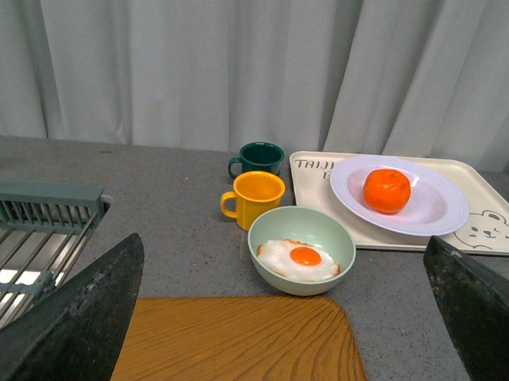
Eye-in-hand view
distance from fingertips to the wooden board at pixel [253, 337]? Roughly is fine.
Approx. 30 cm
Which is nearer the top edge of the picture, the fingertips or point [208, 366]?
The fingertips
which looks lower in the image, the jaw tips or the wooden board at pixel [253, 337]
The wooden board at pixel [253, 337]
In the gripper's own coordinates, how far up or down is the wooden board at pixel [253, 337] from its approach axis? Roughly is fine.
26 cm down
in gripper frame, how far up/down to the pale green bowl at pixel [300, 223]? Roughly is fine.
23 cm down
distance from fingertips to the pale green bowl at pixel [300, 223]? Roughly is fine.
Approx. 39 cm
